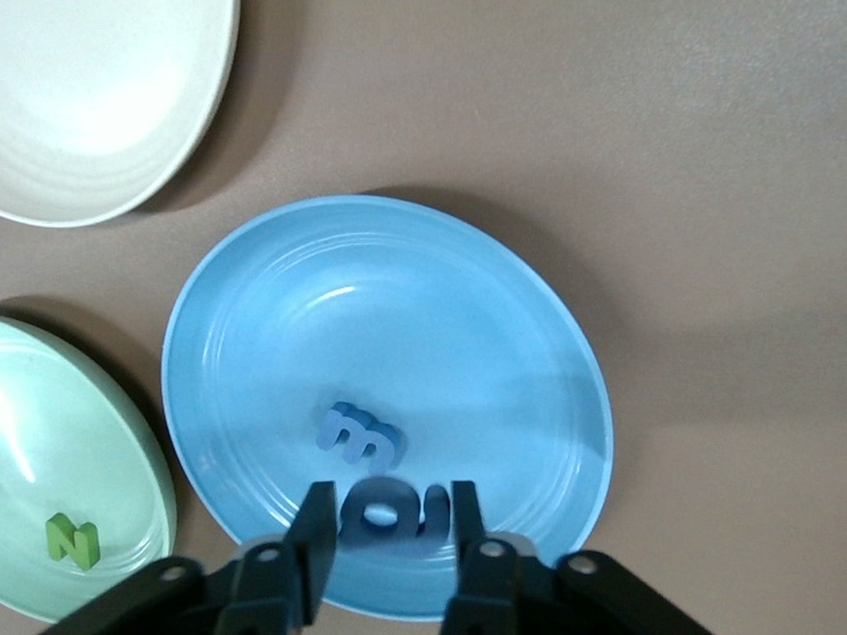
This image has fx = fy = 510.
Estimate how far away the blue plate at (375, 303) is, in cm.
21.3
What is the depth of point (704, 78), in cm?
16.9
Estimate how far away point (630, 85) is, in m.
0.17
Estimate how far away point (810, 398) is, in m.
0.19
